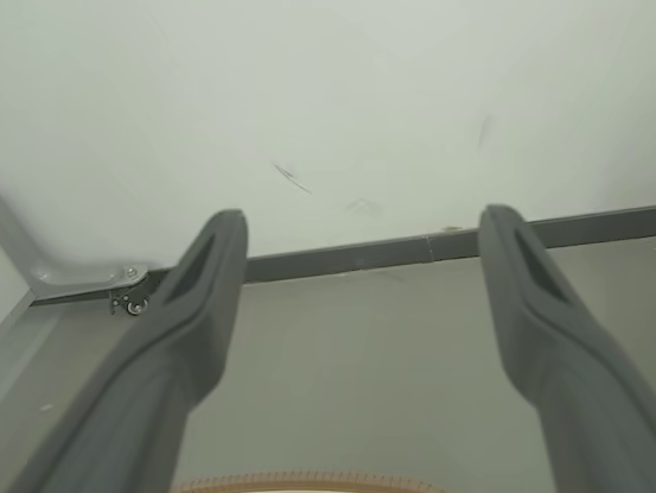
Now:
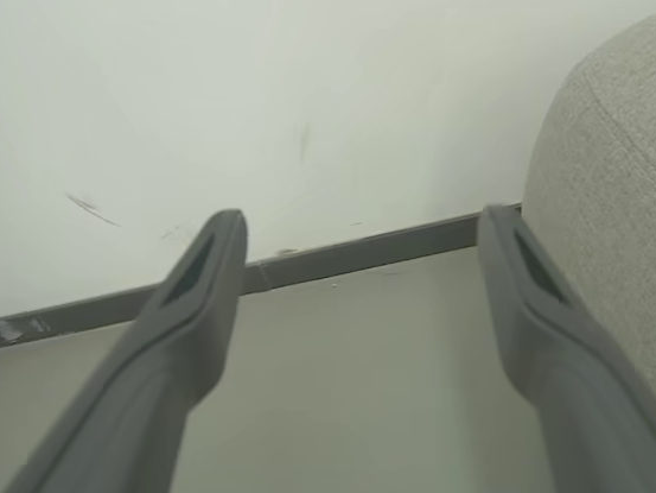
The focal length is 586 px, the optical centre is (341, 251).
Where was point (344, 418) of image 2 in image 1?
[506, 379]
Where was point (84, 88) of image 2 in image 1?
[304, 74]
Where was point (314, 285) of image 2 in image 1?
[478, 262]
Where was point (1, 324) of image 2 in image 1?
hidden
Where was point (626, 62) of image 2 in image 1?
out of view
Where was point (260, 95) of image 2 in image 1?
[455, 86]
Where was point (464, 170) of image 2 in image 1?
[639, 164]
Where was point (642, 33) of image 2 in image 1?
out of view
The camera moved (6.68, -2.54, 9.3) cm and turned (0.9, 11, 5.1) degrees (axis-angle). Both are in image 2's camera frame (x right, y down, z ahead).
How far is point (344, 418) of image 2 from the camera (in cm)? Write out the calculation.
Same point in image 1: (506, 379)
Lens distortion: small
Corrected for the turn = (506, 379) rotated by (-0.9, -11, -5.1) degrees = (401, 374)
Parallax in x = 401 - 344 = 57 px
Pixels from centre = 401 - 341 = 60 px
Depth = (focal length * move right - pixels from centre * move ahead) / parallax = (586 * 6.68 - 60 * 9.3) / 57 = (3914.48 - 558) / 57 = 3356.48 / 57 = 58.9 cm
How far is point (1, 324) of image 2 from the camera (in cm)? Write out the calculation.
Same point in image 1: hidden, so can't triangulate
Depth ~ 80.0 cm
